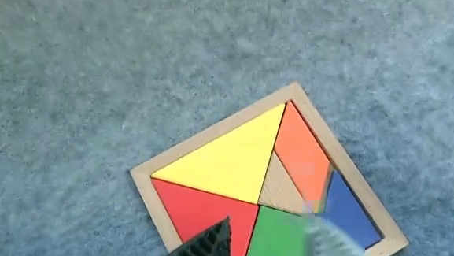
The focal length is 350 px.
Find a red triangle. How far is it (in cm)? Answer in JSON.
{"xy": [194, 209], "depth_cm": 20.9}
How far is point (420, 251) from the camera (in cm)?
20.1
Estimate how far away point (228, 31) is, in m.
0.25
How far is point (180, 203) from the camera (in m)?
0.21
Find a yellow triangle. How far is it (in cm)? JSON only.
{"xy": [228, 167], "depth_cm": 21.5}
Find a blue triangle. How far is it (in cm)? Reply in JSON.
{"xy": [343, 212], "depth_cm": 20.3}
